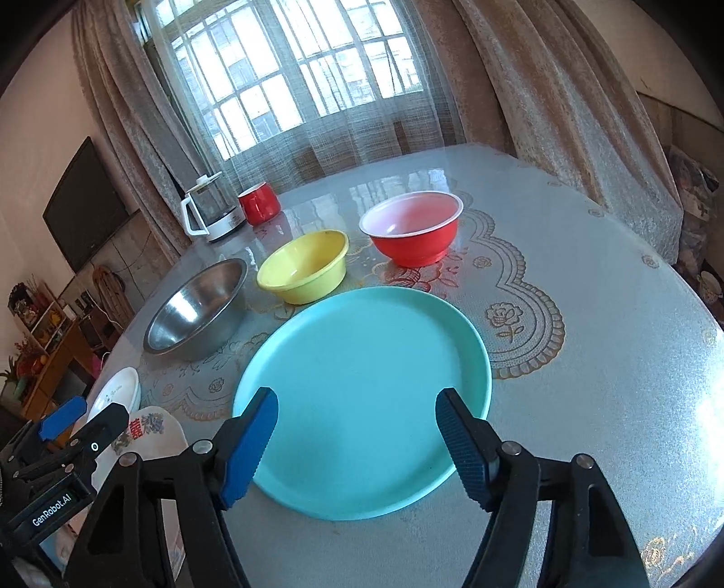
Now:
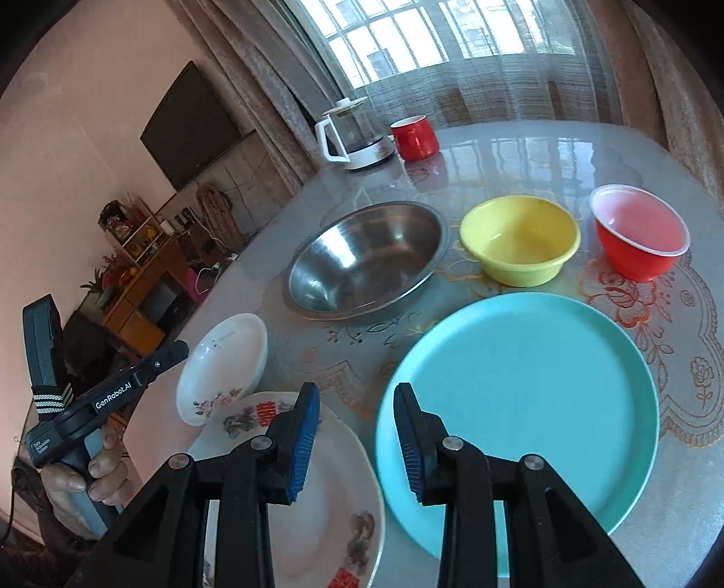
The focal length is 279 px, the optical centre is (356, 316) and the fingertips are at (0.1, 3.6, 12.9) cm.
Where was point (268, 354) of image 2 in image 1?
[142, 394]
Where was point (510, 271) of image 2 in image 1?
[288, 290]
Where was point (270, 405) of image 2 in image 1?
[137, 421]
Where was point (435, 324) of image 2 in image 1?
[258, 346]
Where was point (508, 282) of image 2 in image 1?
[296, 300]
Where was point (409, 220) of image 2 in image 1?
[226, 275]
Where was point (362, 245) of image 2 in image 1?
[200, 303]
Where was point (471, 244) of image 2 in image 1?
[267, 280]
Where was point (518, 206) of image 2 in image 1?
[312, 242]
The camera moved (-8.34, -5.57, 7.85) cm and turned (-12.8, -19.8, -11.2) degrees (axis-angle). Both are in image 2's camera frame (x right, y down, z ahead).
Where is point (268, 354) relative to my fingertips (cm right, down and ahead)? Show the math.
In image 1: (142, 394)
Lens distortion: too large to triangulate
Depth ~ 30.5 cm
Right of the camera ~ -10.0 cm
Down from the camera ~ 4.3 cm
Offset = (right, down, depth) - fingertips = (-10.0, 4.3, 30.5) - (0.1, 3.6, 12.9) = (-10.1, 0.7, 17.6) cm
Is that point where the fingertips would close? no
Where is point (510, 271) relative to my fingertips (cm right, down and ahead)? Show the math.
In image 1: (288, 290)
Lens distortion: too large to triangulate
Depth ~ 19.0 cm
Right of the camera ~ 11.9 cm
Down from the camera ~ -3.4 cm
Offset = (right, down, depth) - fingertips = (11.9, -3.4, 19.0) - (0.1, 3.6, 12.9) = (11.8, -7.0, 6.1) cm
Is that point where the fingertips would close? no
